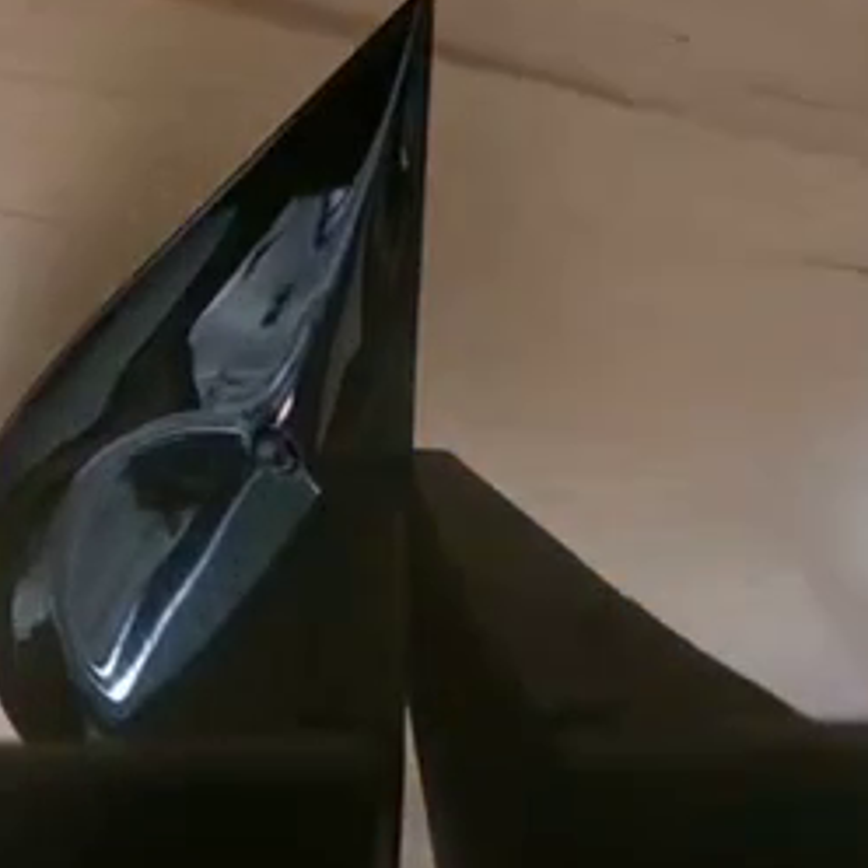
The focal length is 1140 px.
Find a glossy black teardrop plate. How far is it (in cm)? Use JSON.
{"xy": [183, 505], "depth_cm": 11.9}
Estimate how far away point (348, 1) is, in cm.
11.1
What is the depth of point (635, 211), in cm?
13.7
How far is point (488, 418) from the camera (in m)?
0.15
